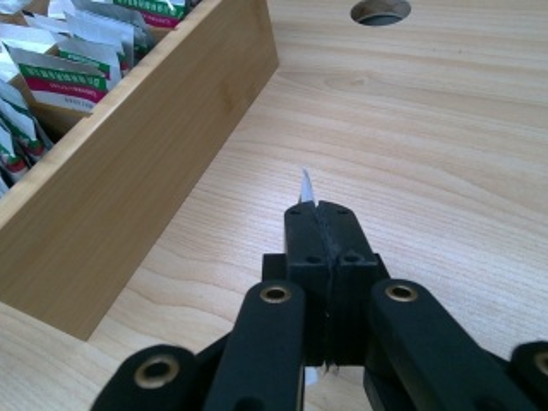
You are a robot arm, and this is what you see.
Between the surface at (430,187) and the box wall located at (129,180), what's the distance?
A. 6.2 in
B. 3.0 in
A.
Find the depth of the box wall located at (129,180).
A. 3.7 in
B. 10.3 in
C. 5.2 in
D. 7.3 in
D.
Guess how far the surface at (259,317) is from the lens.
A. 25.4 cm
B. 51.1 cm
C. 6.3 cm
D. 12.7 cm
C.
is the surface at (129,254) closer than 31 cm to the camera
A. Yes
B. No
A.
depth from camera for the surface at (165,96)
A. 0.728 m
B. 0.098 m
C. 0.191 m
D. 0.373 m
C.
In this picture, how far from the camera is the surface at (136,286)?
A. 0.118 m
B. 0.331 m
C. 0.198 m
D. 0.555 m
C.
